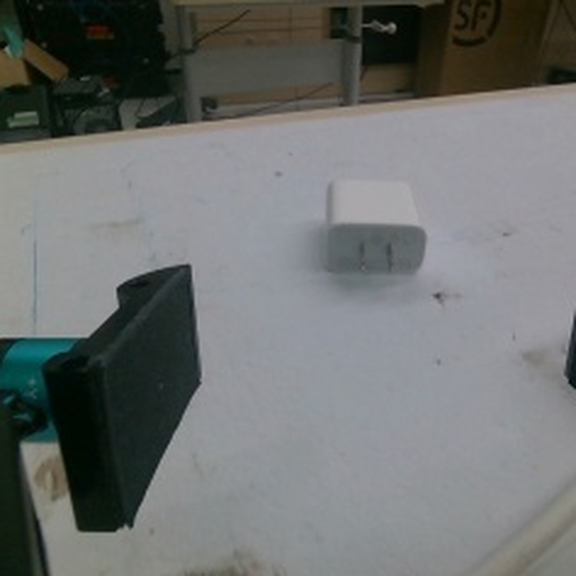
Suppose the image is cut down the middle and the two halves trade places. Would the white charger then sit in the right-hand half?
no
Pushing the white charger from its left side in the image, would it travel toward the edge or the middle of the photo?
the edge
